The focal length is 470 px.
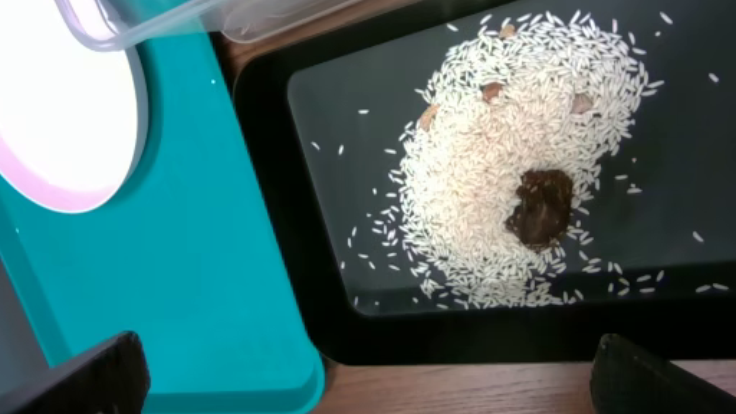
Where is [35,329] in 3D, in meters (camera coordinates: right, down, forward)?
(-0.314, 0.116, 0.441)

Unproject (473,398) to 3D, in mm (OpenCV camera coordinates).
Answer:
(69, 125, 309)

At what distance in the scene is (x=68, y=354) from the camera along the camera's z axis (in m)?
0.454

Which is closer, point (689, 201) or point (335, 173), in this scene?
point (689, 201)

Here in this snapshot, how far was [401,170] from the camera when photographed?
0.905ft

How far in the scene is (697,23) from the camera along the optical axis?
20.5cm

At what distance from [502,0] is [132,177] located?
291 millimetres

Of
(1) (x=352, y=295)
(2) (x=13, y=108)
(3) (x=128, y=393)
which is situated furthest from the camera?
(2) (x=13, y=108)

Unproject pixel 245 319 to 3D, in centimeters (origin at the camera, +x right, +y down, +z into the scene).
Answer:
(-9.4, 8.6, 36.1)

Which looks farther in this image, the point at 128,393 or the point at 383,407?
the point at 383,407

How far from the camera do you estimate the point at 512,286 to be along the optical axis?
0.275 meters

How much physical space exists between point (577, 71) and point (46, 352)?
50.6cm

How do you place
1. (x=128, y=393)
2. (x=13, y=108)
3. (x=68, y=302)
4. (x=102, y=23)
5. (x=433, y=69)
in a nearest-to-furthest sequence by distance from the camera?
(x=128, y=393), (x=102, y=23), (x=433, y=69), (x=13, y=108), (x=68, y=302)

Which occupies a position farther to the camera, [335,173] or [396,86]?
[335,173]

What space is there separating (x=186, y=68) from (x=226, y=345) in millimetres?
215

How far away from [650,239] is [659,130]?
57mm

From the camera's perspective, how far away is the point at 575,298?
0.264 meters

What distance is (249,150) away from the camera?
10.81 inches

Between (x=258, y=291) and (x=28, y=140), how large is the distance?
0.229 meters

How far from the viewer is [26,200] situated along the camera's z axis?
0.412m

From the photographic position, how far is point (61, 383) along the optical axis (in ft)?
0.233

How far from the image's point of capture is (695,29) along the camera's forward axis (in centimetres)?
20.6

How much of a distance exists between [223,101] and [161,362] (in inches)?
9.67
